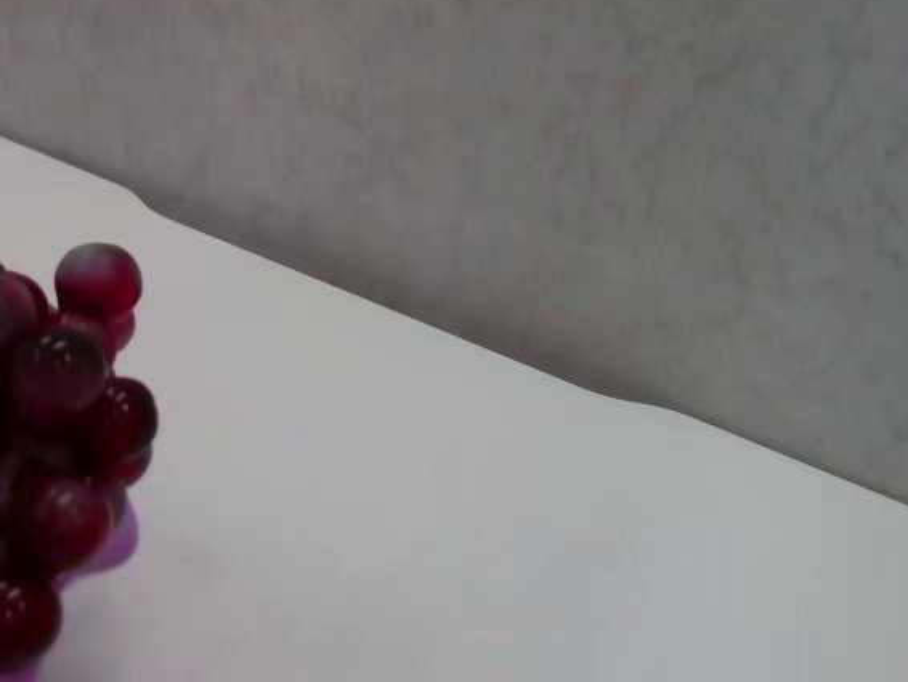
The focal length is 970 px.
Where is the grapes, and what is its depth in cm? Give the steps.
Pixel: (64, 395)
Edge pixels: (45, 330), (71, 416)
Size in pixels = sqrt((71 - 45)^2 + (416 - 330)^2) = 90 px
Actual size: about 1.9 cm
Distance from the camera = focal length * actual size / size in pixels = 970 * 1.9 / 90 = 20.5 cm
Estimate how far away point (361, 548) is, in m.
0.358
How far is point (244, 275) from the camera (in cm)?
59.1
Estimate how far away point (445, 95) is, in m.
0.584
